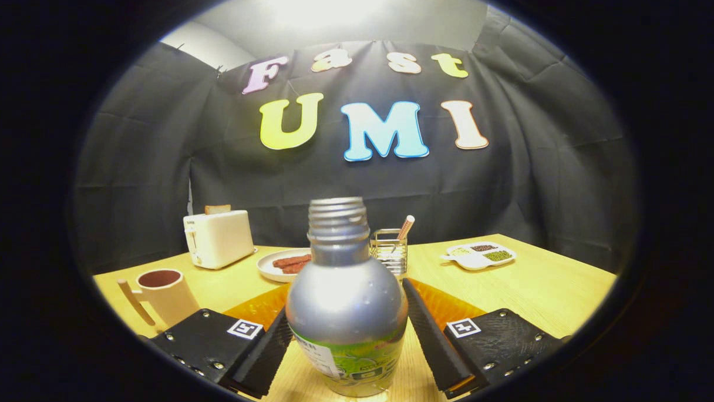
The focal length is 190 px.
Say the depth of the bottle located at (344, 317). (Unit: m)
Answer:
0.068 m.
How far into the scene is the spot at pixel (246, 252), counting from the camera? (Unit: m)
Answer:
0.487 m.
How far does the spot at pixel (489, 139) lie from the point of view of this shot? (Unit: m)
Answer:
0.668 m.
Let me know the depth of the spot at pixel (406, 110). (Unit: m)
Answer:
0.721 m.
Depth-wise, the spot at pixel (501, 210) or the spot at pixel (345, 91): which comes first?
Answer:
The spot at pixel (501, 210).
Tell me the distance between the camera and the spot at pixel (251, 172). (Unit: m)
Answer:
0.766 m.
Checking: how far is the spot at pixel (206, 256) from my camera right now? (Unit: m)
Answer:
0.354 m.
